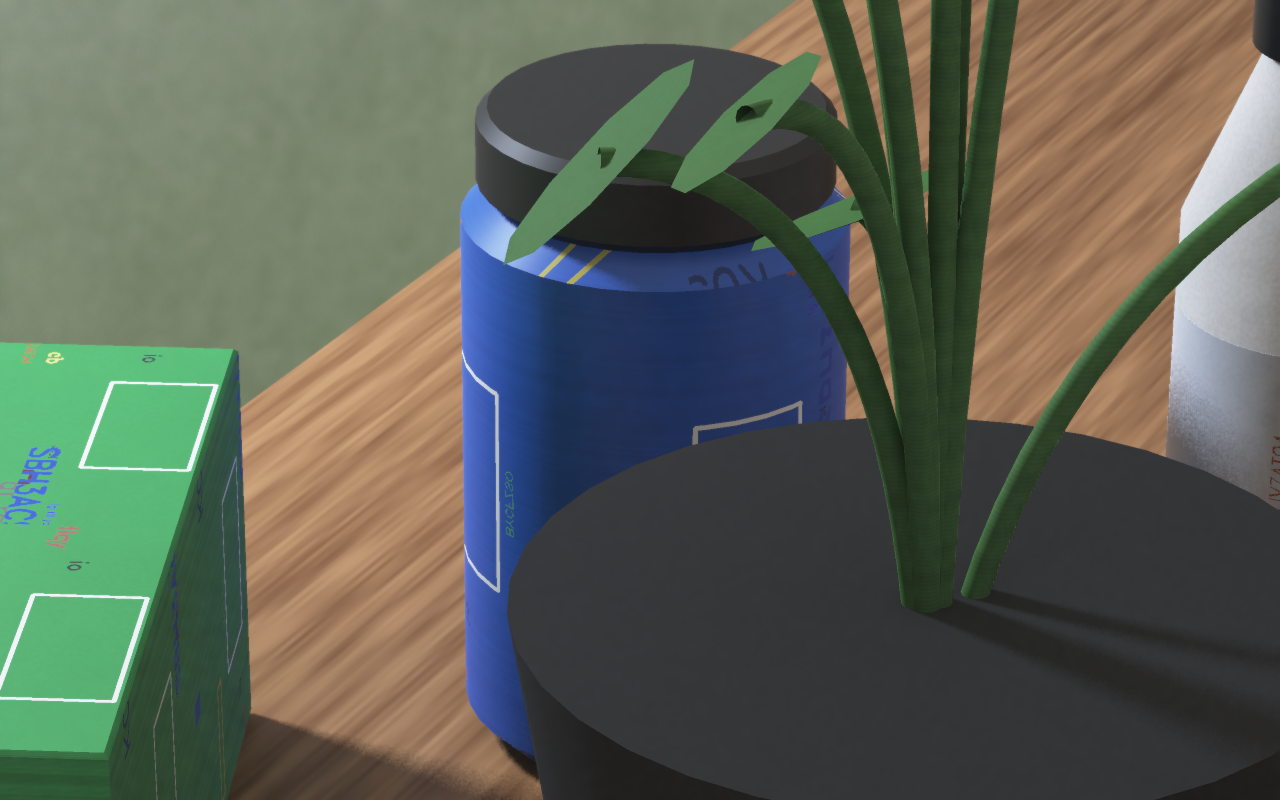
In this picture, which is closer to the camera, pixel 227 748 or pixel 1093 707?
pixel 1093 707

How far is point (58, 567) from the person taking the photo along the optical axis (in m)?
0.72

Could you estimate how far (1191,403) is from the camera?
0.77 metres

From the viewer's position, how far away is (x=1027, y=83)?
1.11 meters

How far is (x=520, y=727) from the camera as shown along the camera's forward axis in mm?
798

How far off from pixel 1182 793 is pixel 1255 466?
0.18 meters

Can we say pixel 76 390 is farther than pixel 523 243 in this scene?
Yes

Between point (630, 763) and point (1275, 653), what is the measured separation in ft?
0.30

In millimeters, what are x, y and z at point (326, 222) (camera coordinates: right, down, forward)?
(-99, -56, 1431)

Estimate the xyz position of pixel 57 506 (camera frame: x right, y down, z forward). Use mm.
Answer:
(-95, 17, 736)

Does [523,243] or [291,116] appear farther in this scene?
[291,116]

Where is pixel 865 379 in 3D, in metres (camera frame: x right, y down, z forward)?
(0.031, -0.003, 0.617)

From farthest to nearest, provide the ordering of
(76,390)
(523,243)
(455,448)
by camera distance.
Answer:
1. (455,448)
2. (76,390)
3. (523,243)

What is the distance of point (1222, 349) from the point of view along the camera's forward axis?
76.1 cm

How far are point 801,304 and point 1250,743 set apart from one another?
0.18 meters

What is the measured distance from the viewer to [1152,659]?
62.0 cm

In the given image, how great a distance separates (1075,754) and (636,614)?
69 mm

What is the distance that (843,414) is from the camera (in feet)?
2.60

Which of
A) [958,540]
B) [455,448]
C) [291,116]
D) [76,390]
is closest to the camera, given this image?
[958,540]

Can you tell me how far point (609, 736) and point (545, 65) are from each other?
21.6 cm

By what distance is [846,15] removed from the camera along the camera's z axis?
615mm

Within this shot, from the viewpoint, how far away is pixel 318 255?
143.0cm

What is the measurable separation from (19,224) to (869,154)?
0.69 metres
